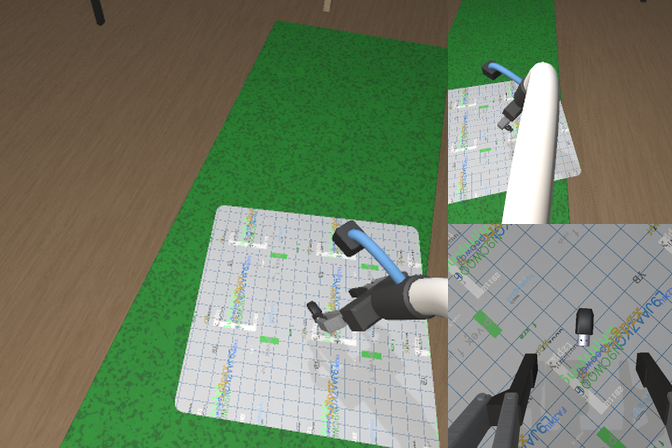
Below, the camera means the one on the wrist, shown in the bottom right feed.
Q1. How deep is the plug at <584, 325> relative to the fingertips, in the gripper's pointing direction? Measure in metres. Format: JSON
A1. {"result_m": 0.084}

